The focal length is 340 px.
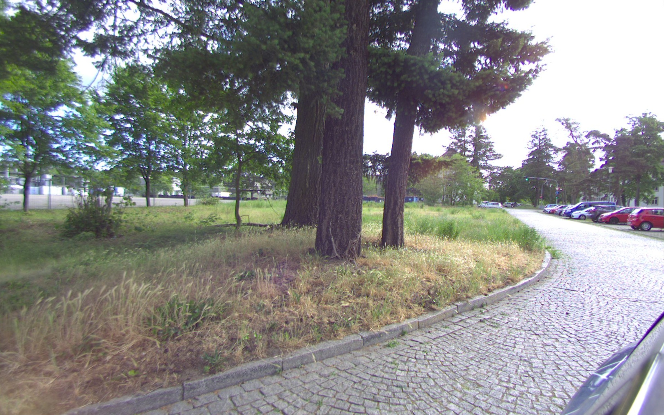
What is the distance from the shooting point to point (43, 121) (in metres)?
17.3

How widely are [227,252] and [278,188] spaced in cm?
640

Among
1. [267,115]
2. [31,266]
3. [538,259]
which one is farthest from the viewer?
[538,259]

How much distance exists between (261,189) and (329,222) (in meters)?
5.27

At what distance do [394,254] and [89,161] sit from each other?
63.5ft

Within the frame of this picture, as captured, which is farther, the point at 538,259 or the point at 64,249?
the point at 538,259

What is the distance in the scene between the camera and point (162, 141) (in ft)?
85.6

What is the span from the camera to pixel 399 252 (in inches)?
264

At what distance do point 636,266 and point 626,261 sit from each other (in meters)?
0.99

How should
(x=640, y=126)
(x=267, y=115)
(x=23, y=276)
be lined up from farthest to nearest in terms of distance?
1. (x=640, y=126)
2. (x=23, y=276)
3. (x=267, y=115)

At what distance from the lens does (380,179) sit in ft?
27.3

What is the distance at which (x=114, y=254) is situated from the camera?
616 centimetres

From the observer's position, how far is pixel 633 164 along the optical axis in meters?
57.0

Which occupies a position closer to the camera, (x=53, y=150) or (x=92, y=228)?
(x=92, y=228)

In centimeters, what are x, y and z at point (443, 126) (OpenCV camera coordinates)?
(239, -154, 707)

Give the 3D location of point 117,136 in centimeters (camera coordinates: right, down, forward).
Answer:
(-1304, -399, 2132)

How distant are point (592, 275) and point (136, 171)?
83.3 ft

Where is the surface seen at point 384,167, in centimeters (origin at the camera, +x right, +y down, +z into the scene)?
(133, -83, 812)

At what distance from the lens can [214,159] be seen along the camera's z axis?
10.3 m

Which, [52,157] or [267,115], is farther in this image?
[52,157]

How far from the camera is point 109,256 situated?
253 inches

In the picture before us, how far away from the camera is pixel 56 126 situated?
17771 millimetres

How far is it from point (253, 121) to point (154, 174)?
23.3 metres
